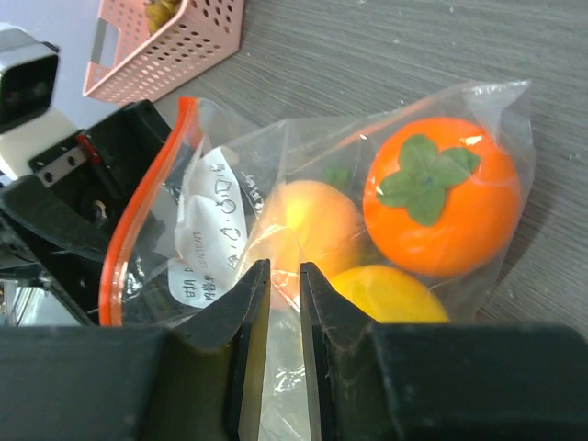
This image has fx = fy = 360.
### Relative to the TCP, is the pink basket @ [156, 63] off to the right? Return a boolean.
False

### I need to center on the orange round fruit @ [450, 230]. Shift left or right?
right

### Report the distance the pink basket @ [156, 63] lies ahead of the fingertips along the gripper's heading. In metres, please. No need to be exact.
0.37

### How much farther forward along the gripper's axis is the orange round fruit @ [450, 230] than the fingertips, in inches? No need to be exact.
1

